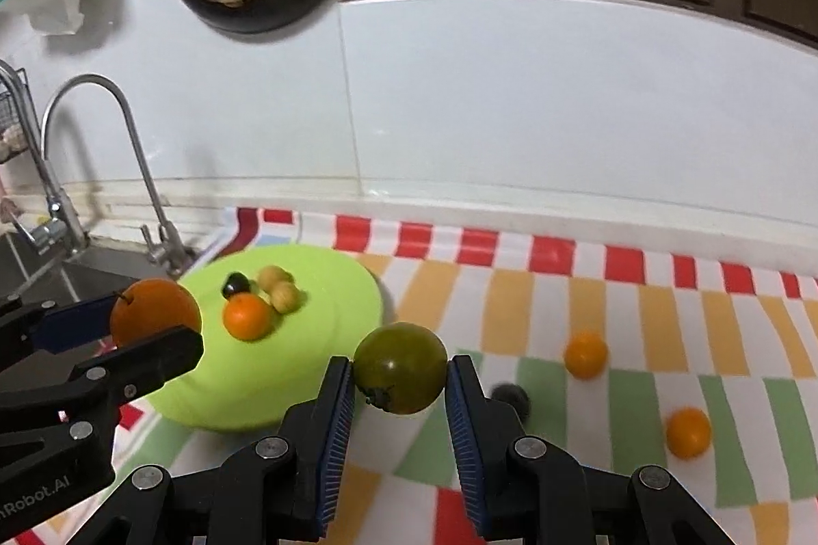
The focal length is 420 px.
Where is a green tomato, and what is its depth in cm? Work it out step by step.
Position in the image: (399, 366)
Opposite edges: (400, 323), (400, 414)
Size in pixels = 414 − 323 = 91 px
Actual size ≈ 2.7 cm
Distance = focal length × actual size ÷ size in pixels = 420 × 2.7 ÷ 91 = 12.5 cm
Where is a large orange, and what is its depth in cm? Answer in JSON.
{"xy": [155, 304], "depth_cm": 14.7}
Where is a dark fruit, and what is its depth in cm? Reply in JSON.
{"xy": [235, 282], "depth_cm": 36.2}
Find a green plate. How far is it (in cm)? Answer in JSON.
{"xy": [243, 384], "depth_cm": 28.9}
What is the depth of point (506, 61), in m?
0.331
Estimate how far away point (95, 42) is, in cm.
42.1
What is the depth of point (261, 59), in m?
0.390
